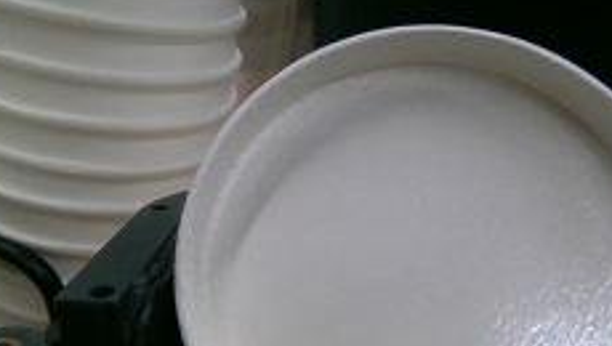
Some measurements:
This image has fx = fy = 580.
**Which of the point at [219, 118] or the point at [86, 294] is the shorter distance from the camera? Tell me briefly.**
Pretty sure it's the point at [86, 294].

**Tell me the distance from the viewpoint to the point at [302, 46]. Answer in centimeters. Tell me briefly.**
Maybe 206.8 cm.

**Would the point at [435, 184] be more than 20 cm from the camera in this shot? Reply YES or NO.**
NO

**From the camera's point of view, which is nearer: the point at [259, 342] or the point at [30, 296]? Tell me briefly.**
The point at [259, 342], by the look of it.

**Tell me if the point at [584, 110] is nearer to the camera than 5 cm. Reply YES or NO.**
NO

